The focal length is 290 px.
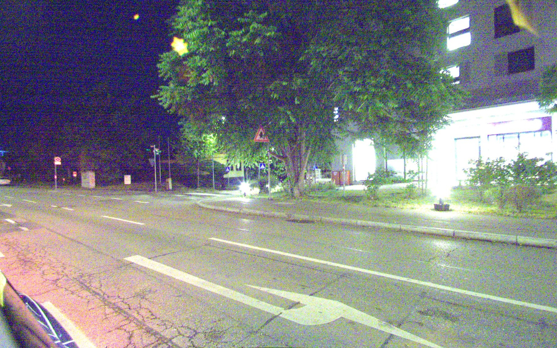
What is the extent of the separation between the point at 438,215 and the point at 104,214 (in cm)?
1109

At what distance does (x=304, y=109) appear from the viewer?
986cm

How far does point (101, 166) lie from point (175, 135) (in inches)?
324

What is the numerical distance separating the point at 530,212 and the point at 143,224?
10.6 m

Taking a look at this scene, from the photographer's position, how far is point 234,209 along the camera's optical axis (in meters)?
10.7

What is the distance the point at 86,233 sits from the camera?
23.6 ft

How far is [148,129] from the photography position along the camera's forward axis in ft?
105

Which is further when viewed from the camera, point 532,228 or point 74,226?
point 74,226

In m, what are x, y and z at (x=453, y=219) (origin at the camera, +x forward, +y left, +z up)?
(7.25, -4.49, -1.14)

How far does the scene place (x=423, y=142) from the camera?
34.2 ft

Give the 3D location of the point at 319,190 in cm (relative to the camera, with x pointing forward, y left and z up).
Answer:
(2001, -316, -116)

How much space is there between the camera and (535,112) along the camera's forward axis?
622 inches

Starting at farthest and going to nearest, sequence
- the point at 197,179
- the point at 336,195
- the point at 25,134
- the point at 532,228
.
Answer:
1. the point at 25,134
2. the point at 197,179
3. the point at 336,195
4. the point at 532,228

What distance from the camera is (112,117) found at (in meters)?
32.3

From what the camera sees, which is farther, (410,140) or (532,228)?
(410,140)

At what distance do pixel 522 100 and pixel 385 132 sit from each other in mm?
8253

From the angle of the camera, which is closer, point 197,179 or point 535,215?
point 535,215

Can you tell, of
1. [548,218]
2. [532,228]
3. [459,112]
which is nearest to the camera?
[532,228]

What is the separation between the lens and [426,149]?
33.5ft

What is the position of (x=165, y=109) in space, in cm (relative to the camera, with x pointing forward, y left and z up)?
(1089, 408, 234)

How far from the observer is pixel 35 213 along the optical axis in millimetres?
11272

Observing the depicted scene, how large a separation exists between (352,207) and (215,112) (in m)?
7.23

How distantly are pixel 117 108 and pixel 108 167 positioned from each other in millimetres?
6071
